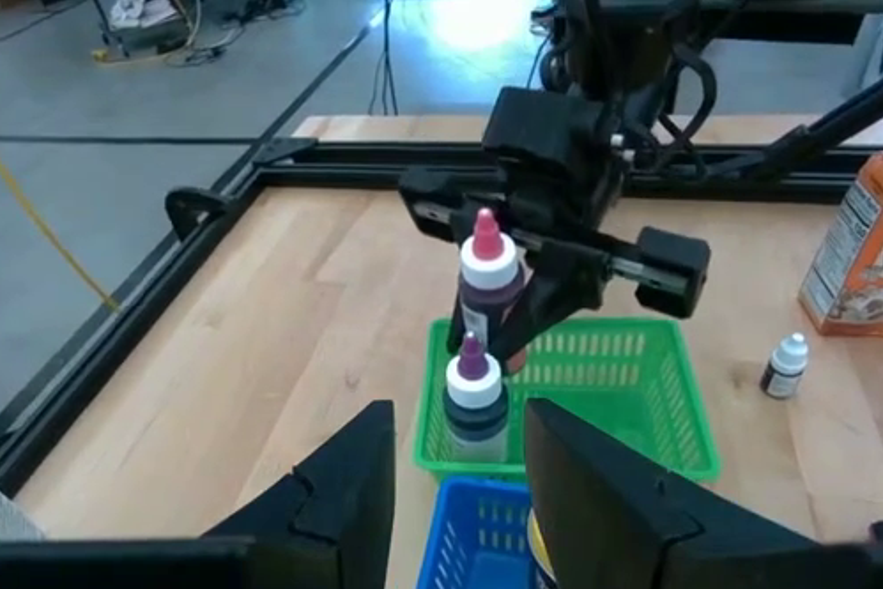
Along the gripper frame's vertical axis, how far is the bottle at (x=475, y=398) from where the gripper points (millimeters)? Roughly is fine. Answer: Down: 76mm
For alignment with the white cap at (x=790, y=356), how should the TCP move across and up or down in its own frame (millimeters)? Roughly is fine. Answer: Right: 224mm; down: 84mm
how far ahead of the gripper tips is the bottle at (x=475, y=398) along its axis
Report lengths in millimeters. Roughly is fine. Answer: 151mm
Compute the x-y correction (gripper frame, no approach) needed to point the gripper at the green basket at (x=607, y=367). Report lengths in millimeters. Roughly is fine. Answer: Right: 121mm; down: 100mm
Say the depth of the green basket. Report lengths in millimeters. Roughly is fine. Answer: 370mm
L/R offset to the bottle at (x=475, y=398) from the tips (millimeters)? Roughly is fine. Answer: Right: 24mm
